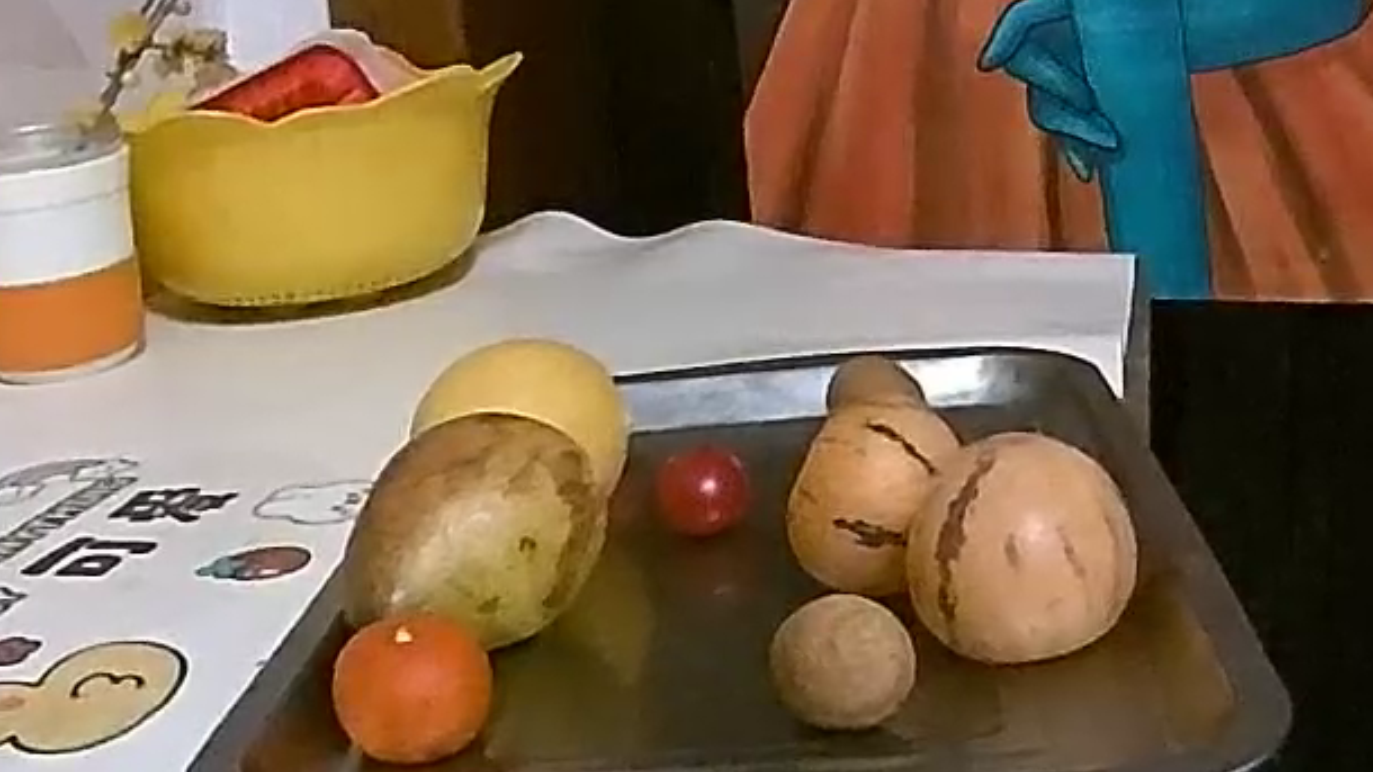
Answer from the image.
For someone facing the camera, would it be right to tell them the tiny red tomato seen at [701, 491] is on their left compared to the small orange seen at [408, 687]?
yes
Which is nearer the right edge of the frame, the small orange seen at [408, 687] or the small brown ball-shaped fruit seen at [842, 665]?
the small brown ball-shaped fruit
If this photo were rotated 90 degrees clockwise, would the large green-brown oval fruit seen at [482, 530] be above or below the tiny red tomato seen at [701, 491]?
above
